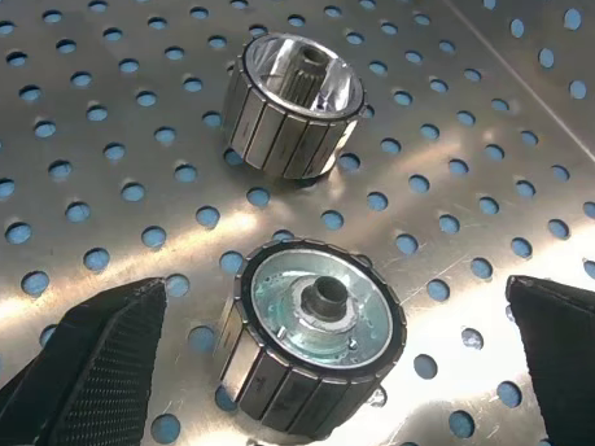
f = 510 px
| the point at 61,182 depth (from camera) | 16.6 cm. |
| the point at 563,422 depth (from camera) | 8.5 cm. |
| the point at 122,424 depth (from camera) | 7.6 cm. |
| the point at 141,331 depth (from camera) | 8.8 cm. |
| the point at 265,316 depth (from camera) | 11.9 cm. |
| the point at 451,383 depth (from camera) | 15.4 cm. |
